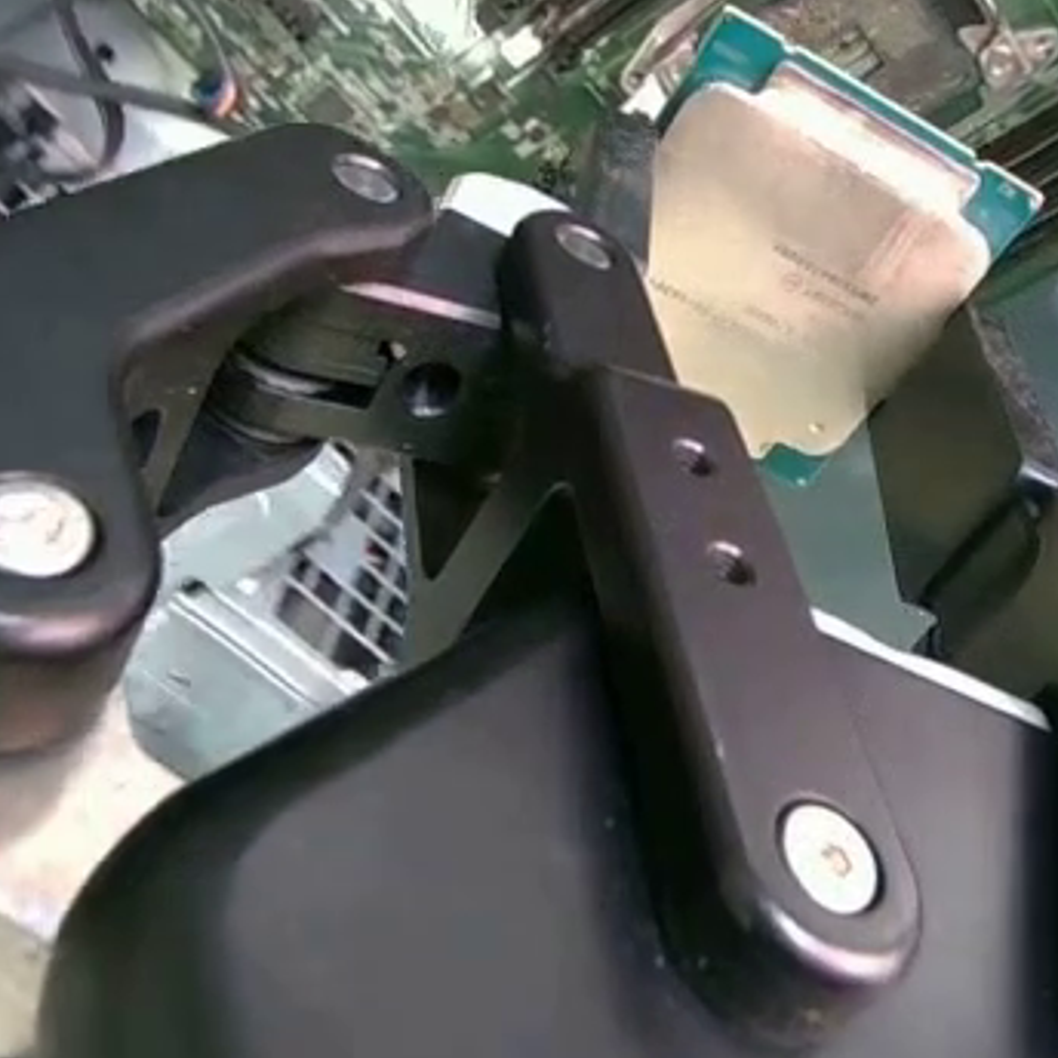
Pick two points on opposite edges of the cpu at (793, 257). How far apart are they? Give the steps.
Physical size ≈ 4.1 cm
Endpoints: (649, 168), (926, 340)
Size in the image = √((926 − 649)² + (340 − 168)²) = 326 px
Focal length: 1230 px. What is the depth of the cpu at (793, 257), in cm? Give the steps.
Depth = focal length × physical size ÷ size in the image = 1230 × 4.1 ÷ 326 = 15.5 cm
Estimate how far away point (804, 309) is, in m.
0.149
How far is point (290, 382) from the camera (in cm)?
10.1
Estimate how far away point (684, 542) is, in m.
0.078
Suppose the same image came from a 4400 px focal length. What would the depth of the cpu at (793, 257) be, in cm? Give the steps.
Depth = focal length × physical size ÷ size in the image = 4400 × 4.1 ÷ 326 = 55.3 cm
